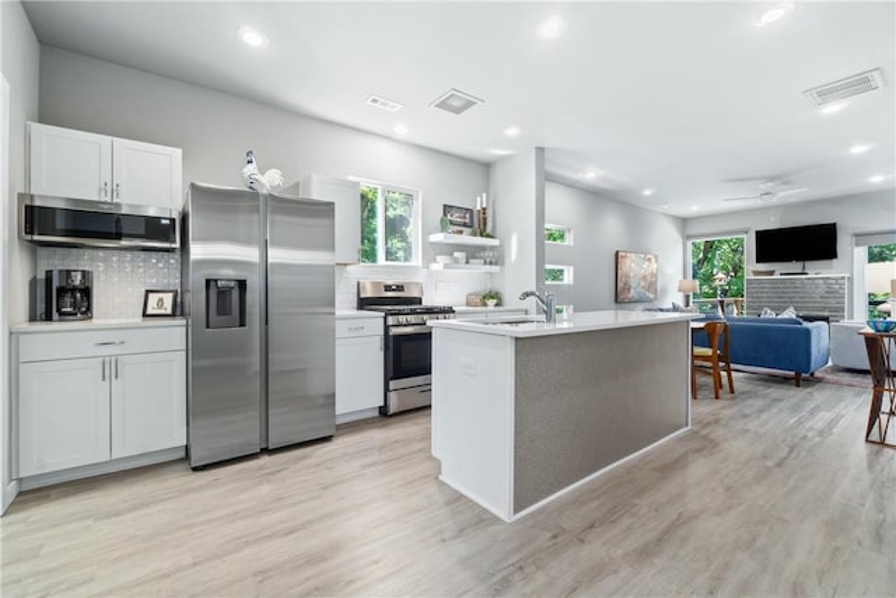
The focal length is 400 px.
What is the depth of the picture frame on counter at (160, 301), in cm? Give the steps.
Edge pixels: (143, 303), (177, 303)
Actual size ≈ 26.5 cm
Apparent size = 177 - 143 = 34 px
Distance = focal length * actual size / apparent size = 400 * 26.5 / 34 = 311.8 cm
